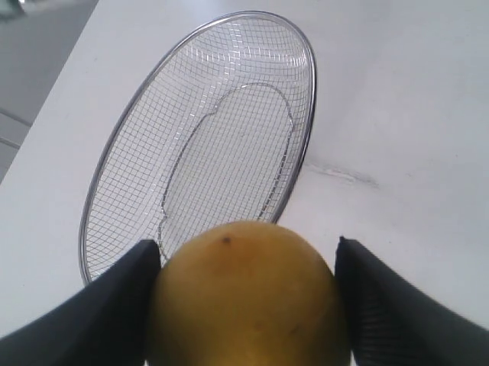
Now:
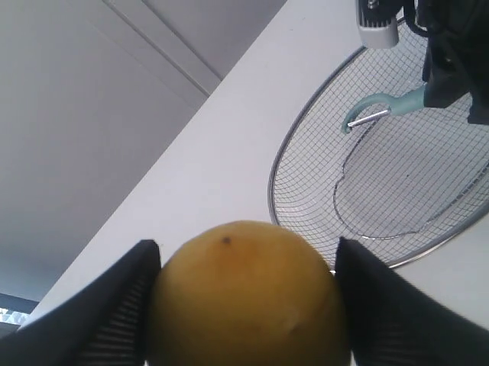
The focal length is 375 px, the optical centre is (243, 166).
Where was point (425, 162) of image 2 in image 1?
[233, 181]
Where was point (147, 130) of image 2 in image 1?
out of view
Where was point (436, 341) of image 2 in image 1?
on the gripper
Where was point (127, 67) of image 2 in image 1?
out of view
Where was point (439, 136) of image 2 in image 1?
[238, 153]
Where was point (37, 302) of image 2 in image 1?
out of view
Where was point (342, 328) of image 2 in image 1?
on the gripper
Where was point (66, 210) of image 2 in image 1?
out of view
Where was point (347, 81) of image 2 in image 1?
[142, 119]
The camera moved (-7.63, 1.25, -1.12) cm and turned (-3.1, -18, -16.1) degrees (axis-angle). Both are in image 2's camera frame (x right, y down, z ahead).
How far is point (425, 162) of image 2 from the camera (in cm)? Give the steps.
Match in image 1: (233, 181)
Lens distortion: small
Corrected for the turn = (233, 181) rotated by (3.1, 18, 16.1) degrees = (351, 175)
Shift in x = 351 - 425 = -74 px
Pixels from centre = 351 - 243 = 108 px
Depth = (focal length * move right - pixels from centre * move ahead) / shift = (375 * (-7.63) - 108 * (-1.12)) / (-74) = (-2861.25 - (-120.96)) / (-74) = -2740.29 / (-74) = 37.0 cm
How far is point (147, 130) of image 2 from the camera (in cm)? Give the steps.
Match in image 1: out of view, so can't triangulate
Depth by eye: about 105.8 cm
